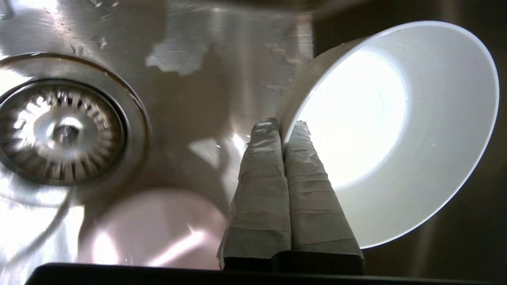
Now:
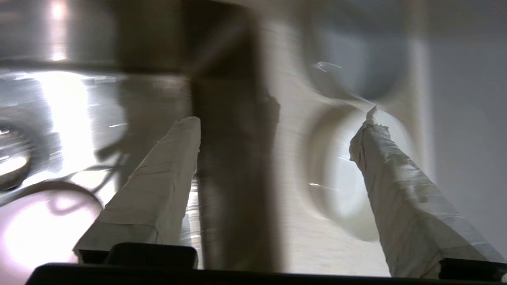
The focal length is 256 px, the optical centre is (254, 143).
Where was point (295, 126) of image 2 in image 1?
out of view
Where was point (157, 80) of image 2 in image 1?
[263, 12]
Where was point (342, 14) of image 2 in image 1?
out of view
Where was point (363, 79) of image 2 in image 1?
out of view
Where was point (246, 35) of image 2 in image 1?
out of view
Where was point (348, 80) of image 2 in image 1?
out of view
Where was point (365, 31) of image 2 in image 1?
out of view
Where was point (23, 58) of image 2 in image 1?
out of view
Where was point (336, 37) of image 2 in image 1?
out of view
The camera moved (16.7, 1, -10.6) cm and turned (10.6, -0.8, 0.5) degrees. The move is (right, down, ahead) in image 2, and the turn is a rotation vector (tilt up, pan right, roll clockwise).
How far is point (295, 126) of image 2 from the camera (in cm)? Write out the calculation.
Match in image 1: out of view, so can't triangulate
Depth by eye: about 25.1 cm
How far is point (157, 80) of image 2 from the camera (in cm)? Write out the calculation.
Match in image 1: (263, 12)
Lens distortion: small
Without the rotation = (263, 12) rotated by (-10.6, 0.8, -0.5) degrees = (265, 67)
Disparity in x = 265 - 157 = 108 px
Pixels from centre = 265 - 254 = 11 px
Depth = (focal length * move right - pixels from centre * move ahead) / disparity = (256 * 16.7 - 11 * (-10.6)) / 108 = (4275.2 - (-116.6)) / 108 = 4391.8 / 108 = 40.7 cm
